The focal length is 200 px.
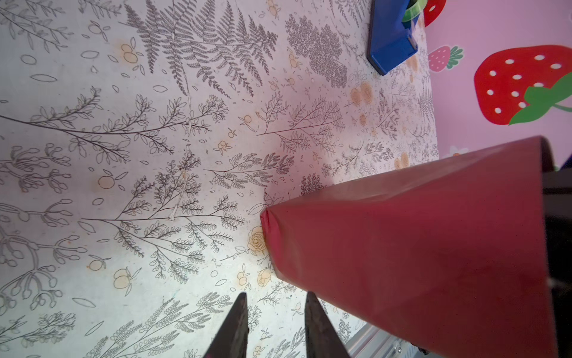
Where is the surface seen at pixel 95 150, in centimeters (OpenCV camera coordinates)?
(-13.1, -2.5, 14.4)

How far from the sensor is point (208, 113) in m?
0.194

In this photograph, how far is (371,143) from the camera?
1.219 ft

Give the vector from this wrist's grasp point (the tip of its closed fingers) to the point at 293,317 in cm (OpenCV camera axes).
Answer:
(2.0, 9.5, 14.8)

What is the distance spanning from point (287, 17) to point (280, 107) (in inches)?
4.67

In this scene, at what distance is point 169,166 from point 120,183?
0.036 m

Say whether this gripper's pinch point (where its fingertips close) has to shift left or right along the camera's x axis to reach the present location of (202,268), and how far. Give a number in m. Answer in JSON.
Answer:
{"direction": "left", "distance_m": 0.068}

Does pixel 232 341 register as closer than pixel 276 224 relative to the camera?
Yes

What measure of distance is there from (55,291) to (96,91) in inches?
5.10

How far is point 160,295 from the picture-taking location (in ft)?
0.533

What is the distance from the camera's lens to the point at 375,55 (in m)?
0.369

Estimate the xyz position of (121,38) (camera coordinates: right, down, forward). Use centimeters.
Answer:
(-12.2, -11.0, 15.7)

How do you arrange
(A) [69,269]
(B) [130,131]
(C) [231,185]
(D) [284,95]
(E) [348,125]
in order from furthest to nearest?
(E) [348,125] → (D) [284,95] → (C) [231,185] → (B) [130,131] → (A) [69,269]

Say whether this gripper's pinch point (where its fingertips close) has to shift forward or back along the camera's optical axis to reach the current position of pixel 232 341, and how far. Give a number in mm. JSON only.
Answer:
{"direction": "back", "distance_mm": 29}

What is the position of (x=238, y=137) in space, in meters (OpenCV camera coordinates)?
(-0.041, -0.050, 0.211)

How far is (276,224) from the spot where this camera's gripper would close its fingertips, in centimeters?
11.1

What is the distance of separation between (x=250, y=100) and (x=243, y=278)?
7.02 inches

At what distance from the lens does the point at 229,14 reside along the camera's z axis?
213 mm

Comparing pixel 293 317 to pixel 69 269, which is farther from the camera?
pixel 293 317

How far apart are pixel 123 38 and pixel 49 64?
2.02 inches

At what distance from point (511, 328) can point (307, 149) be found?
0.729 feet

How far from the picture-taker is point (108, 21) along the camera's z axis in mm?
152

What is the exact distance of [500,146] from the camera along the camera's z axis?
0.115 metres

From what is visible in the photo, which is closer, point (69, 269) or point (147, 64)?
point (69, 269)

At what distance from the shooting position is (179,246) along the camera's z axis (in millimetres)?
173

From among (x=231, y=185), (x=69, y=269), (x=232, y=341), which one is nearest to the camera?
(x=232, y=341)

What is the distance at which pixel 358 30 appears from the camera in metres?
0.366
